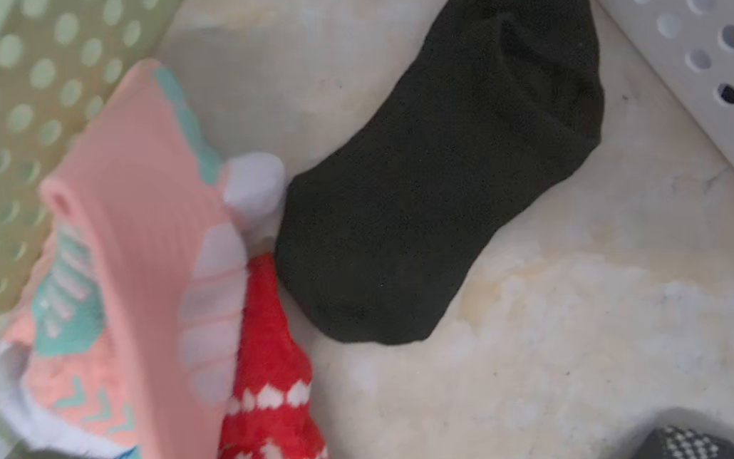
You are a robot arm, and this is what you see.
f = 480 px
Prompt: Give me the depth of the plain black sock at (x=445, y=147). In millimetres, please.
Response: Approx. 188 millimetres

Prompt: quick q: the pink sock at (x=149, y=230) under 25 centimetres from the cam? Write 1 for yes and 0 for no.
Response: 1

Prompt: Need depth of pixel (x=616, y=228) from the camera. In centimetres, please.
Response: Approx. 20.0 centimetres

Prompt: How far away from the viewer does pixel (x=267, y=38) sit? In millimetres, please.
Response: Approx. 201 millimetres

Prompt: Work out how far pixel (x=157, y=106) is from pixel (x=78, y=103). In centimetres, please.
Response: Approx. 3.0 centimetres

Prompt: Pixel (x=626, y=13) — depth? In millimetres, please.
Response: Approx. 190 millimetres

